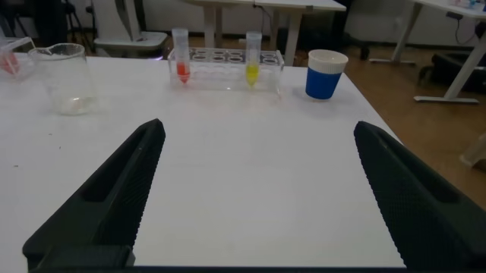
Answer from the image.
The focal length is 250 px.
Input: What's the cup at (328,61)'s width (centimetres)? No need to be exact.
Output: 6
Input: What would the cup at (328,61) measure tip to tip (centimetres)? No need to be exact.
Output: 10
